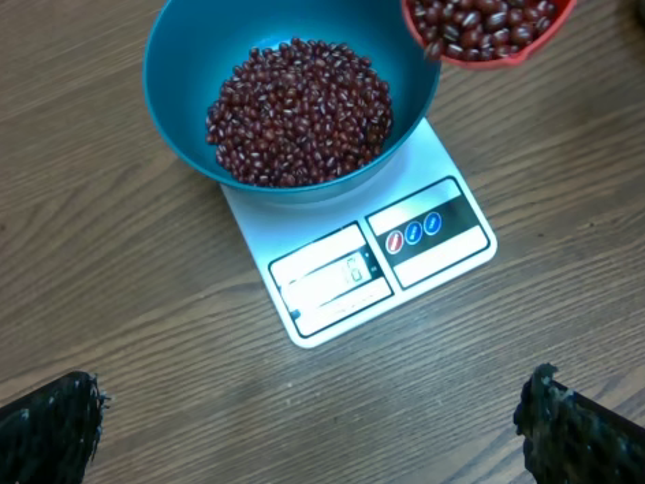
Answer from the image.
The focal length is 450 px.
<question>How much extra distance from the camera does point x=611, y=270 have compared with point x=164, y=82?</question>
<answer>4.0 cm.</answer>
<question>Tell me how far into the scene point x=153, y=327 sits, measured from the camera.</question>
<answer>31.2 cm.</answer>
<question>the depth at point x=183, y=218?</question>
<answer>33.4 cm.</answer>
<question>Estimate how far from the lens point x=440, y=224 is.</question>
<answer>30.0 cm.</answer>
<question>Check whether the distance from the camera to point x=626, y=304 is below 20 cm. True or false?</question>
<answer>False.</answer>
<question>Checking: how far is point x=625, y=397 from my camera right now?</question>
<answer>27.9 cm.</answer>
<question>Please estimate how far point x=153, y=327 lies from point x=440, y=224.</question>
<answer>21.2 cm.</answer>
